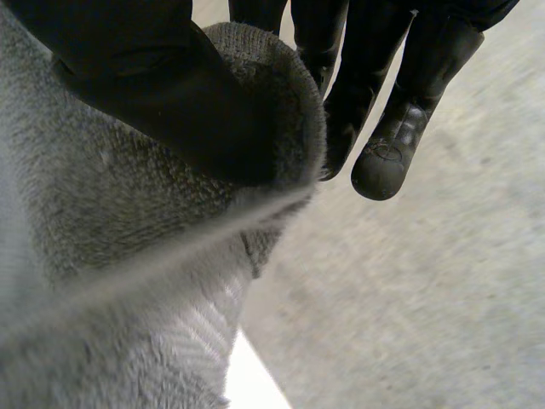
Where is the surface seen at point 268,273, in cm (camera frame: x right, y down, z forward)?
(-0.2, 15.5, 72.1)

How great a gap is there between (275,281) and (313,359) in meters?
0.181

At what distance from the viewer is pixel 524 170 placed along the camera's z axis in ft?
1.886

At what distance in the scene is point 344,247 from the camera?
672 mm

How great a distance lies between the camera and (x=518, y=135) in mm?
574

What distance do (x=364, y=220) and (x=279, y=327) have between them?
0.963 ft

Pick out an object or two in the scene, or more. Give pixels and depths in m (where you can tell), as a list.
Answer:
- towel (111, 256)
- grey concrete wall (426, 324): 0.636 m

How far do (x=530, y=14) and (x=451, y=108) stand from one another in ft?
0.612

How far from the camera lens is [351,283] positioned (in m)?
0.672

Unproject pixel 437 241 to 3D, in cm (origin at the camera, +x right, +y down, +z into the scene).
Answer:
(31.3, 7.4, 62.2)

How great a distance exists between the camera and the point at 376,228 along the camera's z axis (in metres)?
0.652

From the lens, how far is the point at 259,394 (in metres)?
0.670

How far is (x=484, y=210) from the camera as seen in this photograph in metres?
0.597

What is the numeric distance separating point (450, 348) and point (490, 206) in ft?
0.902

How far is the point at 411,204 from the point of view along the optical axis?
631mm
